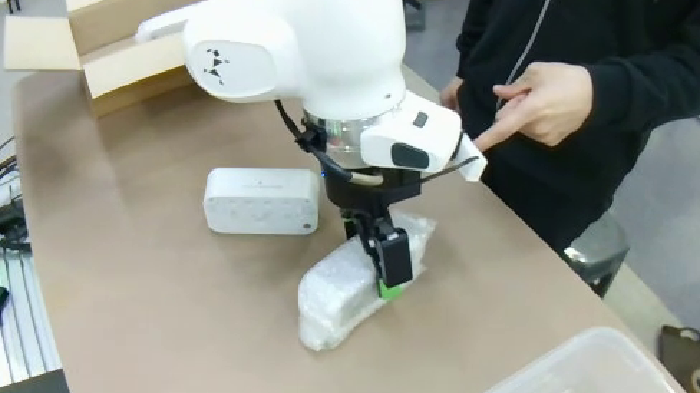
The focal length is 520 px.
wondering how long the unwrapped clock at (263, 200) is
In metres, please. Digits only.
0.14
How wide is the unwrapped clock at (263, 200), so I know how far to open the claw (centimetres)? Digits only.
8
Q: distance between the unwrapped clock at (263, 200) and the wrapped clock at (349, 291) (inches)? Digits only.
6
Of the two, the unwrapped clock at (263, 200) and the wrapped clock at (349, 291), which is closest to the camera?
wrapped clock
